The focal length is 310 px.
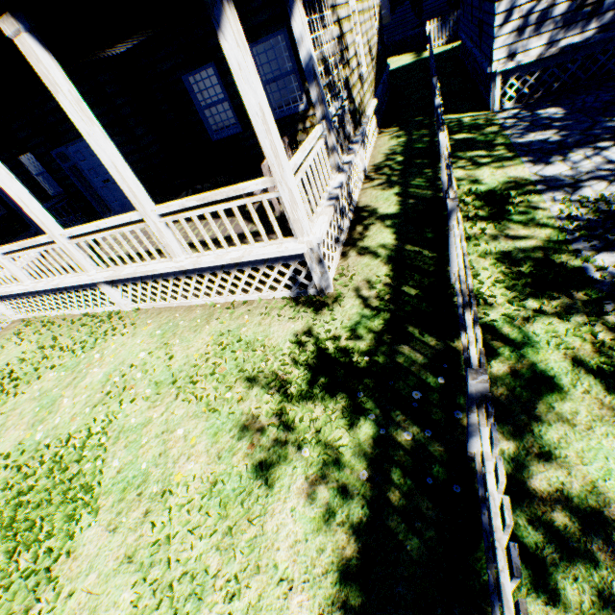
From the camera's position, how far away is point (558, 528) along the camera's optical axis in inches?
92.0

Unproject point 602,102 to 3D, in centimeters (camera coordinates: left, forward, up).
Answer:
(-684, 714, 477)

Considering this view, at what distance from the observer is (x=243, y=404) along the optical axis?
13.7ft

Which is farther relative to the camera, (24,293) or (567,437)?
(24,293)

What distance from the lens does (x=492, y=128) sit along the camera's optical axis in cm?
810

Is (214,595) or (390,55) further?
(390,55)

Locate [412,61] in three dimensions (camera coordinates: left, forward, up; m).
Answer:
(-6.79, 19.84, 15.91)

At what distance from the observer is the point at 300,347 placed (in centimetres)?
457

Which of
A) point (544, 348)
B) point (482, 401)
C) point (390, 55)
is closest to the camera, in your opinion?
point (482, 401)

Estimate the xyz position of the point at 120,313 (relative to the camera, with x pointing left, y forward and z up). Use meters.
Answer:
(4.43, 7.29, -0.15)

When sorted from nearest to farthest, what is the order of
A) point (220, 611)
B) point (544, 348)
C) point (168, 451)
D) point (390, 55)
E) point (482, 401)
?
point (482, 401) < point (220, 611) < point (544, 348) < point (168, 451) < point (390, 55)

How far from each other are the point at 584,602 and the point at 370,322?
10.3 ft

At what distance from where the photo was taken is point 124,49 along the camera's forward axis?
7.73 meters

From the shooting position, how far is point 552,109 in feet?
25.5

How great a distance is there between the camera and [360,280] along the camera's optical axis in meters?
5.28

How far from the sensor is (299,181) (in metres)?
4.45

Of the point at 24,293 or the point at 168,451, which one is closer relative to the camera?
the point at 168,451

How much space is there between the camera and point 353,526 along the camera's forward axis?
9.07 feet

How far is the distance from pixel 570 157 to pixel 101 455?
951cm

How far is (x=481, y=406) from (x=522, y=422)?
1280 millimetres

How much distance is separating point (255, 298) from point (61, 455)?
12.3 feet

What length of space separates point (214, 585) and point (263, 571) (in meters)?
0.47

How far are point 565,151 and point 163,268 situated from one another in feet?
26.7
